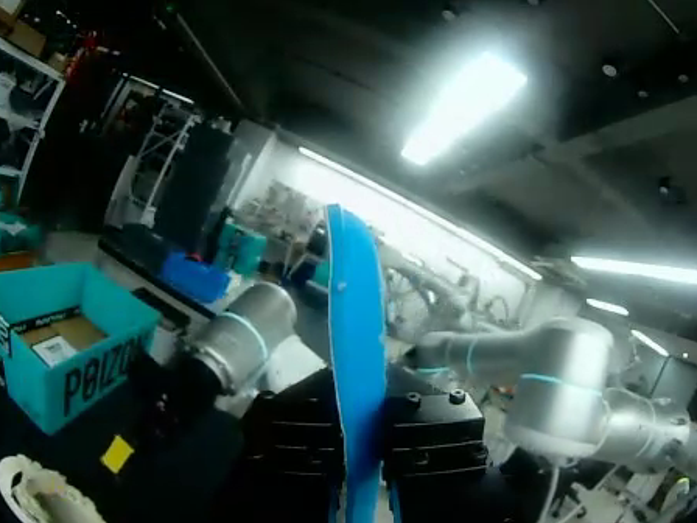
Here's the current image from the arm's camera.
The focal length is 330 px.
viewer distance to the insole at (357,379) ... 0.09 m.
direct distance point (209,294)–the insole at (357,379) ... 1.54 m.
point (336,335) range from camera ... 0.09 m.
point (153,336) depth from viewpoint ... 0.71 m.
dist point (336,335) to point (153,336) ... 0.82 m.
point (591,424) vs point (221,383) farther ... Point (221,383).
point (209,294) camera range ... 1.47 m.
